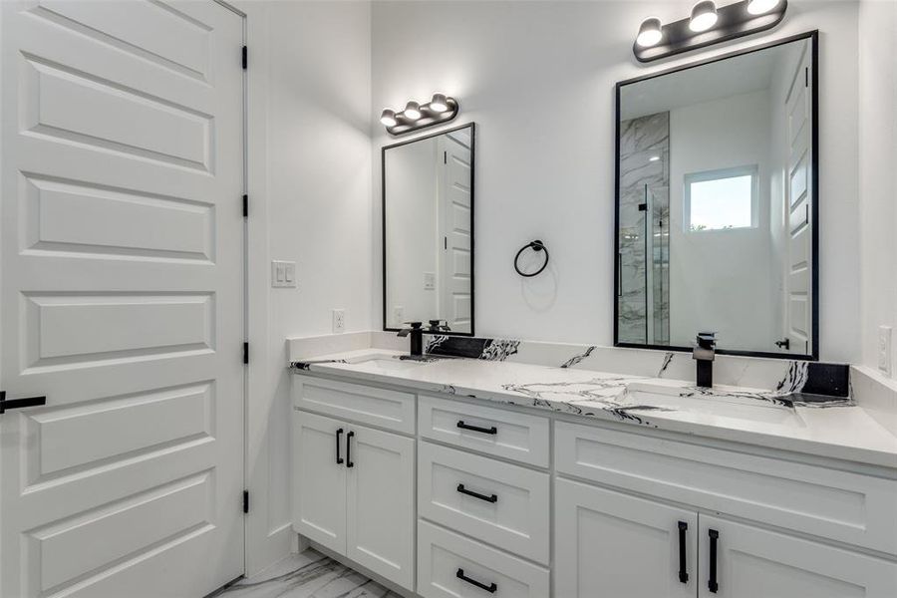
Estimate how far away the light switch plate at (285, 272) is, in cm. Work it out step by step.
Edges: (283, 260), (283, 288)
Real size: about 13.2 cm
Apparent size = 288 - 260 = 28 px
Focal length: about 420 px
Distance = focal length * real size / apparent size = 420 * 13.2 / 28 = 198.0 cm
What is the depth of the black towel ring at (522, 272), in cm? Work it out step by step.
Edges: (531, 240), (531, 278)
Real size: about 16.8 cm
Apparent size = 278 - 240 = 38 px
Distance = focal length * real size / apparent size = 420 * 16.8 / 38 = 185.7 cm
